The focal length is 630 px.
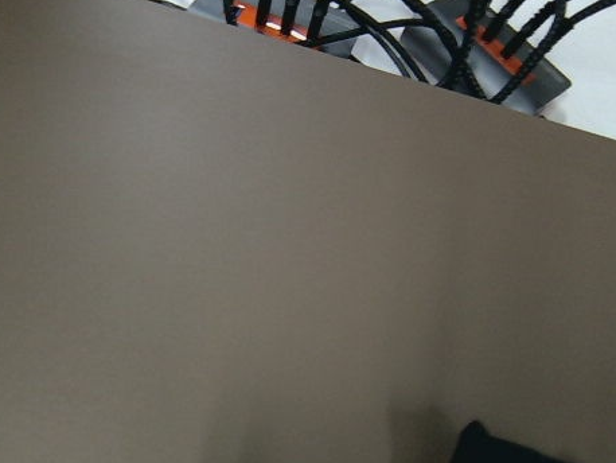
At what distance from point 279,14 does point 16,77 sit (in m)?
0.145

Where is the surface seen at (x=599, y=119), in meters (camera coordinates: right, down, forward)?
(0.178, -0.069, 0.395)

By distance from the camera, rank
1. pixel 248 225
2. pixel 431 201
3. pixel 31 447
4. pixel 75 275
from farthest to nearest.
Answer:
pixel 431 201
pixel 248 225
pixel 75 275
pixel 31 447

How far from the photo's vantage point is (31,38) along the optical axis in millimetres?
254

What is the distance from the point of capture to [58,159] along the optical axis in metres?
0.235

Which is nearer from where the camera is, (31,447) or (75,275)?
(31,447)

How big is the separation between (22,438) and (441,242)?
0.559 ft

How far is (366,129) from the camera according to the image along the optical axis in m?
0.271

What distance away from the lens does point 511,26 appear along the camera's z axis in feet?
1.218

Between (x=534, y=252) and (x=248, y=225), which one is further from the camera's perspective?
(x=534, y=252)

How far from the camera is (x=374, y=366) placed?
230 mm

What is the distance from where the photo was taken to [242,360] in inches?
8.67

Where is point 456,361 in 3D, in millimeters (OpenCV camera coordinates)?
(56, 49, 238)

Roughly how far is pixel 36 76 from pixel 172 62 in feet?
0.177

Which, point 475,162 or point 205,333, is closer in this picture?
point 205,333

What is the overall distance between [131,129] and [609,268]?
20.6cm

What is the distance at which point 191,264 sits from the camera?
23.0cm

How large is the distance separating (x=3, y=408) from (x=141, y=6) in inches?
6.80

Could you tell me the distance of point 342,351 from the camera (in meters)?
0.230

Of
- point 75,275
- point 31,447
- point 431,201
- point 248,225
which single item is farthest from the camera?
point 431,201

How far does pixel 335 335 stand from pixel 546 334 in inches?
3.42

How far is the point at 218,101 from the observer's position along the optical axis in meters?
0.260

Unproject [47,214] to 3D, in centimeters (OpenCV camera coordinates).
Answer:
(-9.5, -0.6, 22.6)
